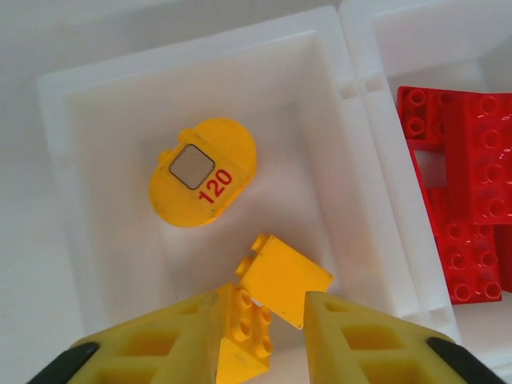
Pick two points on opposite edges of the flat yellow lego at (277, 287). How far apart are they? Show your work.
Physical size ≈ 3.2 cm
Opposite edges: (265, 307), (299, 254)
Size in the image = √((299 − 265)² + (307 − 254)²) = 63 px
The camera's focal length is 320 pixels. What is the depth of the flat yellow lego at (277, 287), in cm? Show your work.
Depth = focal length × physical size / size in the image = 320 × 3.2 / 63 = 16.3 cm
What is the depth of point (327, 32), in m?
0.120
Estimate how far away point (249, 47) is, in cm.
12.1
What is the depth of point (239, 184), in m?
0.166
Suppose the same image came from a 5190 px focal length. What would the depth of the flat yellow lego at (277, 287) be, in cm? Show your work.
Depth = focal length × physical size / size in the image = 5190 × 3.2 / 63 = 263.6 cm
